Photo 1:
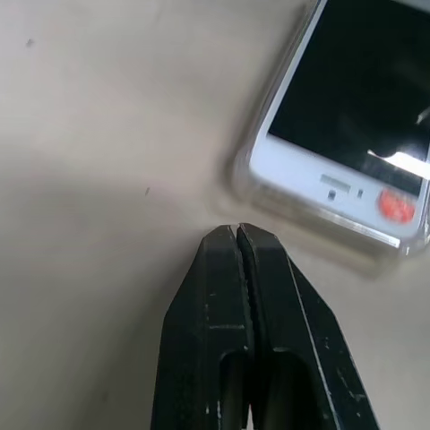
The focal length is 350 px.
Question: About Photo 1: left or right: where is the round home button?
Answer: Right.

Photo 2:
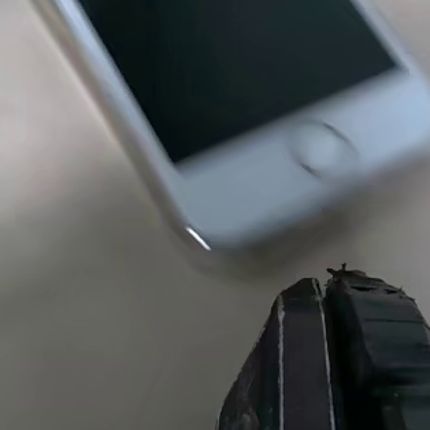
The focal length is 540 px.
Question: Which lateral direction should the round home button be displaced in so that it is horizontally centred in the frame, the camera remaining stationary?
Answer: Left.

